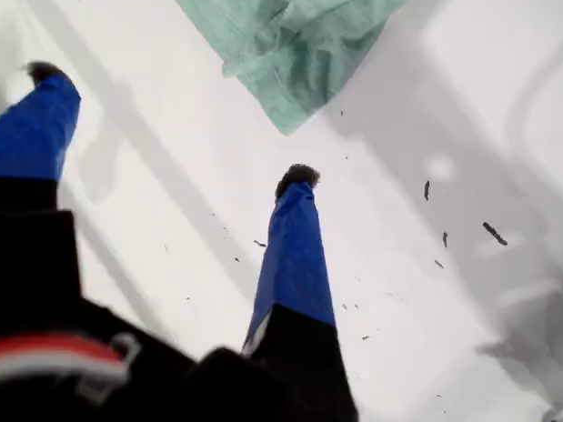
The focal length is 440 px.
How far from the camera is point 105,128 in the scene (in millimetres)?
385

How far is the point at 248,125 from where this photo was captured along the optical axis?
0.297 m

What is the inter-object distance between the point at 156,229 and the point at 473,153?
0.269 meters

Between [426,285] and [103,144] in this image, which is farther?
[103,144]

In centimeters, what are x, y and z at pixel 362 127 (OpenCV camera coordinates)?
(4.6, -4.8, 25.6)

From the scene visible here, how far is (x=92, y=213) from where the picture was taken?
1.449ft

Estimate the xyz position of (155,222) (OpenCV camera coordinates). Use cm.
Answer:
(-11.0, 1.0, 39.2)

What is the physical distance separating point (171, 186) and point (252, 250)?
88 millimetres

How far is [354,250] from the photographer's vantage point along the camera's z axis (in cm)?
28.9

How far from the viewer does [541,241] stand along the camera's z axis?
232 millimetres

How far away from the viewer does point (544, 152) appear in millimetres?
216

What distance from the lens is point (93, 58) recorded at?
0.362 metres

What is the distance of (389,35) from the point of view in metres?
0.231

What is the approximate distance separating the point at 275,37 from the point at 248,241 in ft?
0.483

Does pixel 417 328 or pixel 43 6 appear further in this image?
pixel 43 6

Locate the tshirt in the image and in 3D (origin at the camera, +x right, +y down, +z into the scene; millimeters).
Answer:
[291, 46], at (6, -95, 259)

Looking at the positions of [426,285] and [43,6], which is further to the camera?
[43,6]

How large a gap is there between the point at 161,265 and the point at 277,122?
0.649 feet
